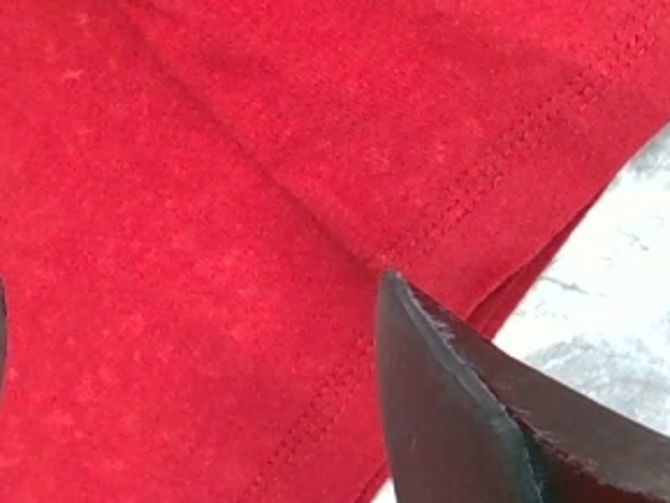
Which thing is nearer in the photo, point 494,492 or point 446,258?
point 494,492

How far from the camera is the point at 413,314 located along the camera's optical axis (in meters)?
0.127

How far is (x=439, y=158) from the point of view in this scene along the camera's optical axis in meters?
0.235

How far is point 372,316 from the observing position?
24.3 centimetres

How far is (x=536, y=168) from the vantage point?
23.8 cm

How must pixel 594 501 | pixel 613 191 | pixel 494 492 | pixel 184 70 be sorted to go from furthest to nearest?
pixel 613 191, pixel 184 70, pixel 494 492, pixel 594 501

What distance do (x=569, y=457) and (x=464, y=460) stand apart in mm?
21

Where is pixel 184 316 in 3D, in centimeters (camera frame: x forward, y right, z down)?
(23.8, -4.0, 1.7)

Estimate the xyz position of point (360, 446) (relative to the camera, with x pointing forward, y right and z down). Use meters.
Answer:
(0.248, 0.006, 0.051)

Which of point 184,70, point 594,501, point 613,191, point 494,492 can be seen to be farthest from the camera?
point 613,191

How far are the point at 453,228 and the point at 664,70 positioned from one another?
6.4 cm

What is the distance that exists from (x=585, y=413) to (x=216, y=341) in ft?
0.509

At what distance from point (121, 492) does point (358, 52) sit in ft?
0.431

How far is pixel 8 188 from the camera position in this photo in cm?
22.9

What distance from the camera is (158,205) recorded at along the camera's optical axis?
234mm

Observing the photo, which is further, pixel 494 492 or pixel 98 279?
pixel 98 279

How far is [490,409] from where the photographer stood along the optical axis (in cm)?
9.5

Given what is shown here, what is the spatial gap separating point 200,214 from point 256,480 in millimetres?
73

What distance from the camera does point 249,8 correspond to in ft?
0.730

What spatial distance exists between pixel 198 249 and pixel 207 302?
0.014 metres

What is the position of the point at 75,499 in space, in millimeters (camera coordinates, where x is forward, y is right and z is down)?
(243, -70, 66)

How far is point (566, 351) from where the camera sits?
25.0 centimetres
